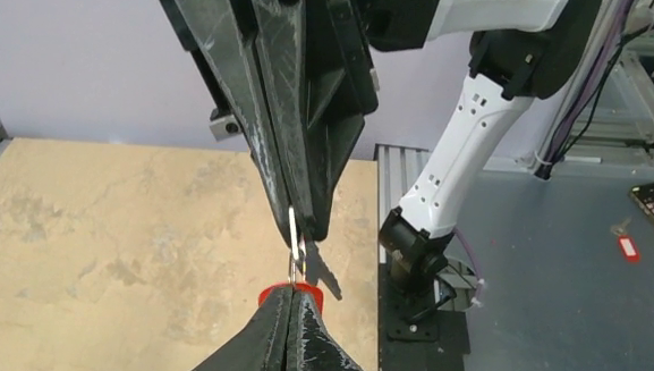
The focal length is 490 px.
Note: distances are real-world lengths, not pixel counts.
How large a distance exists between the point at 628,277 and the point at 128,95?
89.3cm

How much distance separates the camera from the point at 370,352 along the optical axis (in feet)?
2.135

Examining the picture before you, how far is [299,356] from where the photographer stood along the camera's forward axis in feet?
0.293

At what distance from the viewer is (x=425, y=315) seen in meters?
0.677

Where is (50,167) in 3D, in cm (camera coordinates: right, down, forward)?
(-50.7, -3.3, 88.1)

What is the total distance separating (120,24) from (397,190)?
53.5 centimetres

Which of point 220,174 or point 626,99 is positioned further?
point 626,99

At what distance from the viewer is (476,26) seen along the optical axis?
39.6 centimetres

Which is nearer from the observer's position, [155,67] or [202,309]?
[202,309]

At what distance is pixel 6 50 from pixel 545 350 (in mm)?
991

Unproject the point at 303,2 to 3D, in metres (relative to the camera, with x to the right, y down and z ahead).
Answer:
(-0.008, -0.061, 0.168)

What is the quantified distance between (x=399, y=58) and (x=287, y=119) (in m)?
0.688

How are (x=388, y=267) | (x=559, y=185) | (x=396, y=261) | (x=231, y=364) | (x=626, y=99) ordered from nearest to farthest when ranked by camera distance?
(x=231, y=364) < (x=396, y=261) < (x=388, y=267) < (x=559, y=185) < (x=626, y=99)

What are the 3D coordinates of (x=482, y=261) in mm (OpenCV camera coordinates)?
(243, 119, 758)

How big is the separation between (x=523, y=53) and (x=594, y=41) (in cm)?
32.2

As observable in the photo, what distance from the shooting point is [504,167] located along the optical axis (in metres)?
0.913

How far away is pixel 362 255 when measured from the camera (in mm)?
768

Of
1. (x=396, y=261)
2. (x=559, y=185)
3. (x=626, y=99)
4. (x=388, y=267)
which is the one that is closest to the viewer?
(x=396, y=261)

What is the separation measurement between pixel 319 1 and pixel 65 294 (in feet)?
2.217

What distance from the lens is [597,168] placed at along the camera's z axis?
920 millimetres

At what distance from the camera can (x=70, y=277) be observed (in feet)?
2.350

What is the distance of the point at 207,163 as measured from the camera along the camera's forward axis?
0.902 meters
